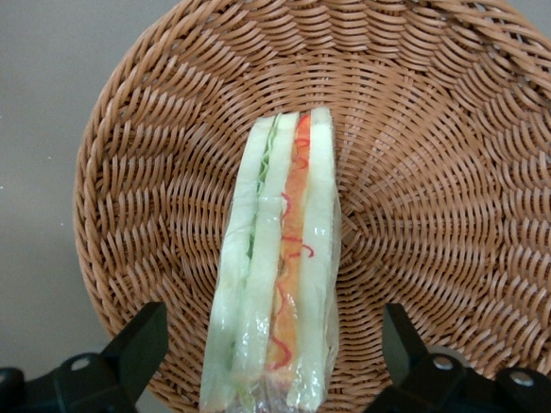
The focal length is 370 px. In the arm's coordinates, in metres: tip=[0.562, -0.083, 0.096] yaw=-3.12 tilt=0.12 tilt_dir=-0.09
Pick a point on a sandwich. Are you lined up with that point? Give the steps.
Sandwich: pixel (279, 262)
Where the gripper would land: (277, 308)
Error right in the image ≈ 0.001 m
Error up in the image ≈ 0.021 m
Image right, in the arm's axes = (cos(yaw), sin(yaw)) = (cos(-3.12), sin(-3.12)) = (-1.000, -0.022)
Image up, in the arm's axes = (-sin(yaw), cos(yaw)) = (0.022, -1.000)
Move = error right × image right + error up × image up = 0.001 × (-1.000, -0.022) + 0.021 × (0.022, -1.000) = (-0.001, -0.021) m
New position = tip + move = (0.562, -0.083) + (-0.001, -0.021) = (0.561, -0.104) m
Distance to move = √((-0.001)² + (-0.021)²) = 0.021 m
Lined up (within 0.02 m)? 0.021 ≥ 0.02, so no
